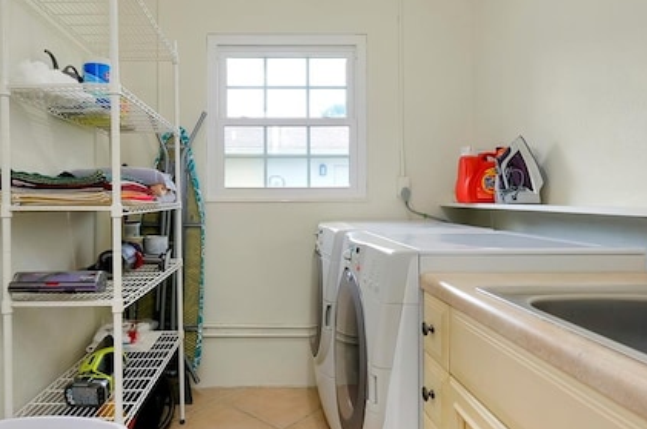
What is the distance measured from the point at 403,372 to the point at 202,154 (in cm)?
168

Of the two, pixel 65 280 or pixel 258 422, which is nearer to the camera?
pixel 65 280

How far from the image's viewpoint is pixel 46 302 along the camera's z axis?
1139 mm

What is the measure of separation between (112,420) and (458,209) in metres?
2.09

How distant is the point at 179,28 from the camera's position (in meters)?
2.23

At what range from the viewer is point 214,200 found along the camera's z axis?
7.62 ft

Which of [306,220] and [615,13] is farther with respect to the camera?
[306,220]

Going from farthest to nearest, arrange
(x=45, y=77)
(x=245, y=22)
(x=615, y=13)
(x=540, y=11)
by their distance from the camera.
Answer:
(x=245, y=22), (x=540, y=11), (x=615, y=13), (x=45, y=77)

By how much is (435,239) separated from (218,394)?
157 centimetres

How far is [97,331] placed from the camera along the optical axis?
1.87 m

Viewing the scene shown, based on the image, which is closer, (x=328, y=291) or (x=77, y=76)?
(x=77, y=76)

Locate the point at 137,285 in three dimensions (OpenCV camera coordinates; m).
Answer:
(-0.73, 0.27, 1.45)

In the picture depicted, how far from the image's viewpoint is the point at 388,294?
1.19 metres

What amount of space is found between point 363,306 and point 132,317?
151 cm

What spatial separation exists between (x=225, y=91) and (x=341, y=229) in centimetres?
122

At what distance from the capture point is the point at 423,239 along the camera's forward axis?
1.49 meters

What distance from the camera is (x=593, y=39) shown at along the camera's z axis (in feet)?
5.44

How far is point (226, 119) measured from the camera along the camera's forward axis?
7.71 ft

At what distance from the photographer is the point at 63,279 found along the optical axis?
1151 mm

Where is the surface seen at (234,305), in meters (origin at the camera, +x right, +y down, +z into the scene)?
(-0.56, 0.54, 2.35)

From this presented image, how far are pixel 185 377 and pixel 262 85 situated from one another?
5.83ft

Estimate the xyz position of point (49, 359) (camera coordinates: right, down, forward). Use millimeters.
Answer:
(-1078, 567, 1434)

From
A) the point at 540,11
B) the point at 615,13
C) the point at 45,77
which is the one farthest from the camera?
the point at 540,11
